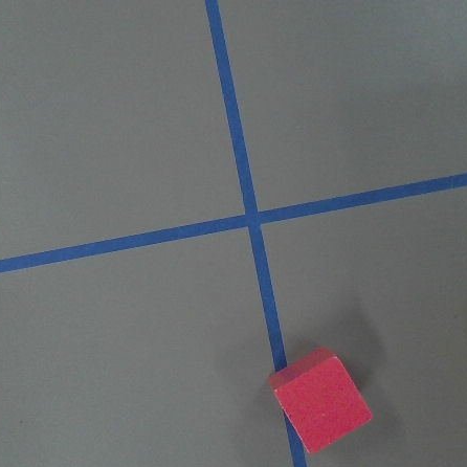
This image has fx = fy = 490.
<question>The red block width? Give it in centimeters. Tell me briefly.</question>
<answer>Approximately 5.0 cm.</answer>
